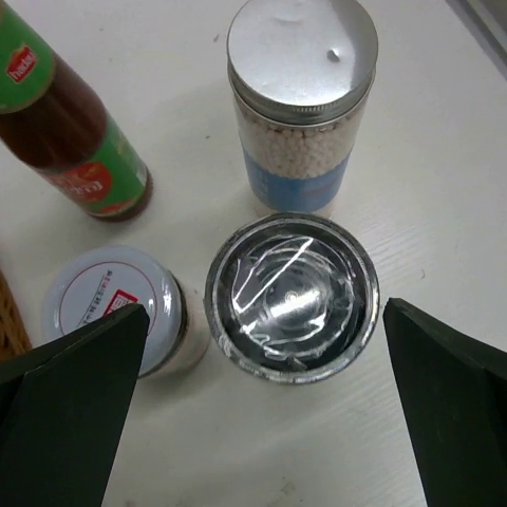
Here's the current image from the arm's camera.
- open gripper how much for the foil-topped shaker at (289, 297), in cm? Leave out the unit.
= 6.1
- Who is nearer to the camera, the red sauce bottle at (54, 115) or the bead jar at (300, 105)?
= bead jar
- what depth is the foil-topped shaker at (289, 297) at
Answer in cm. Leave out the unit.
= 14.9
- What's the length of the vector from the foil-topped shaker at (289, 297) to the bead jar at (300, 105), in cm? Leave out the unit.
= 6.9
